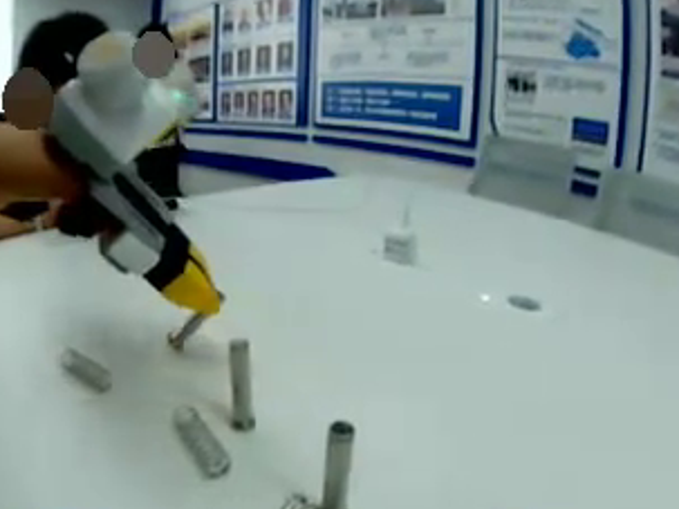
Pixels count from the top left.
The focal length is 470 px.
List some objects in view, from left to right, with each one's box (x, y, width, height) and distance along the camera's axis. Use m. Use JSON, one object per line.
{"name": "blue white wall poster", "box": [168, 7, 47, 114], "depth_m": 3.645}
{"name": "metal spring", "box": [173, 406, 58, 72], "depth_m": 0.242}
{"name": "metal cylindrical pin", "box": [229, 339, 26, 92], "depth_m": 0.275}
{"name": "small white bottle", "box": [383, 202, 36, 65], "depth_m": 0.550}
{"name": "gray chair", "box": [468, 135, 108, 83], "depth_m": 1.846}

